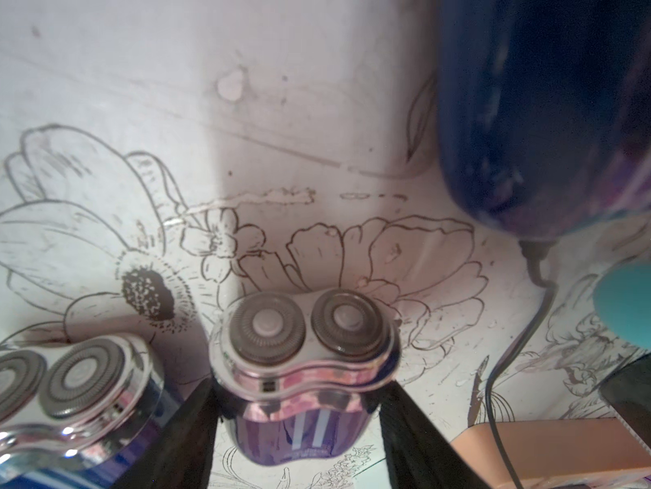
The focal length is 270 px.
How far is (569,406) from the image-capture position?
213 mm

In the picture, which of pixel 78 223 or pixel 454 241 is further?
pixel 454 241

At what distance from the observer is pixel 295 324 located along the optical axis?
0.076 m

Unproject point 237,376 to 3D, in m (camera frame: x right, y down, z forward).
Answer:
(-0.023, 0.032, 0.069)

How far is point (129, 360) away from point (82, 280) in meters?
0.027

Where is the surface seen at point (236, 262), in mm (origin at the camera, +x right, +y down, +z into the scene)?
(-28, 5, 84)

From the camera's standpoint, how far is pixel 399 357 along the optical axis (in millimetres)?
81

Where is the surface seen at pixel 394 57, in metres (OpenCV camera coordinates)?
(0.015, -0.038, 0.061)

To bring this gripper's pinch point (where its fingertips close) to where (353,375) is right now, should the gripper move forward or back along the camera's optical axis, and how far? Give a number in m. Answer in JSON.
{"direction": "back", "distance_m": 0.023}

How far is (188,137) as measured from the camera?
0.199 ft

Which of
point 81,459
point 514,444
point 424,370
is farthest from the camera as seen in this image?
point 514,444

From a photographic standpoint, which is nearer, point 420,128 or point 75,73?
point 75,73

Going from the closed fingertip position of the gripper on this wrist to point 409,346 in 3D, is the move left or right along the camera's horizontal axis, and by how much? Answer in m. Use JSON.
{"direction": "right", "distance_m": 0.046}

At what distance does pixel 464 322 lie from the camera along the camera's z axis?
5.00 inches

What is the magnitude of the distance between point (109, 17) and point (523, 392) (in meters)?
0.248

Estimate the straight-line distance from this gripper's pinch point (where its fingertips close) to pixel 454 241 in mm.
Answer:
72

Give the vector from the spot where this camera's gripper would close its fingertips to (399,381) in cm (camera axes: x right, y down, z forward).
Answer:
(4.6, 1.8, 5.2)

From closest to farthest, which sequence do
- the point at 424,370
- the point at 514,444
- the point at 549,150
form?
the point at 549,150, the point at 424,370, the point at 514,444

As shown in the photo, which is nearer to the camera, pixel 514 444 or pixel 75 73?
pixel 75 73

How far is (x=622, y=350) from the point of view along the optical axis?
17.2 centimetres

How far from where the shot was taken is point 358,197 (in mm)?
79

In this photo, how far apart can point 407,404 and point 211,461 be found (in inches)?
2.09

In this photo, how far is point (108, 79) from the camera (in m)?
0.051

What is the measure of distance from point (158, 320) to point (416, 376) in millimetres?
125

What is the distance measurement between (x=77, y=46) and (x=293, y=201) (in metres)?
0.053

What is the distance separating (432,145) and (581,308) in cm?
12.1

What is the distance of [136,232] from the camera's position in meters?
0.071
